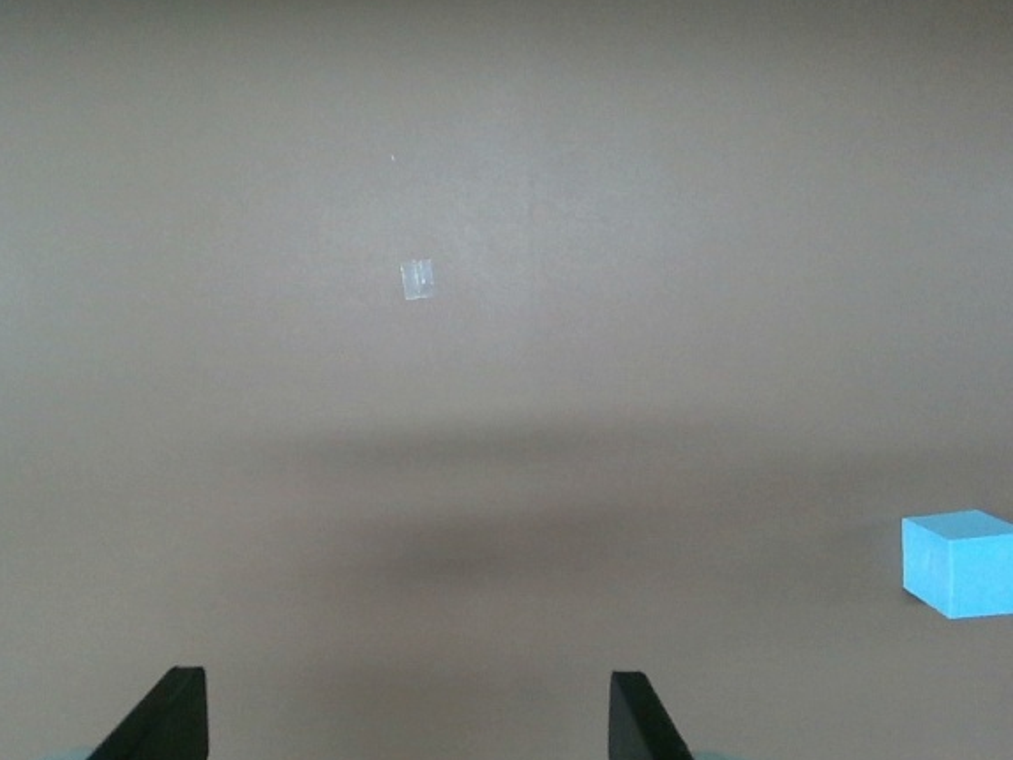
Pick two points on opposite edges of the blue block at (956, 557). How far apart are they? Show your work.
Real span ≈ 8.2 cm
Edge pixels: (956, 512), (956, 618)
Span in the image = 618 - 512 = 106 px
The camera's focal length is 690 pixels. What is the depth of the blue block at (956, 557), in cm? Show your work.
Depth = focal length · real span / span in the image = 690 · 8.2 / 106 = 53.4 cm
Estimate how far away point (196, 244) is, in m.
0.535
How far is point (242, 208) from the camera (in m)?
0.528
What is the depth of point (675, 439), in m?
0.545
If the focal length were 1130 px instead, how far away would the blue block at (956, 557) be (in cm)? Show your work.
Depth = focal length · real span / span in the image = 1130 · 8.2 / 106 = 87.4 cm
